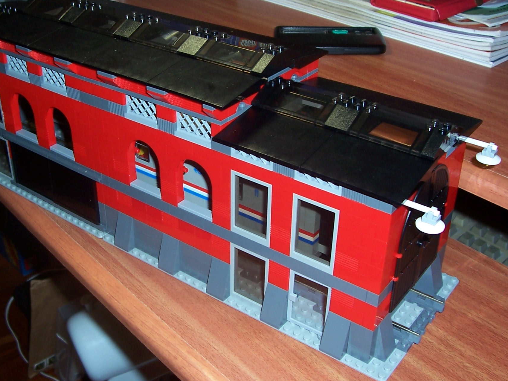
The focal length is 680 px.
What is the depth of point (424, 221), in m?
0.36
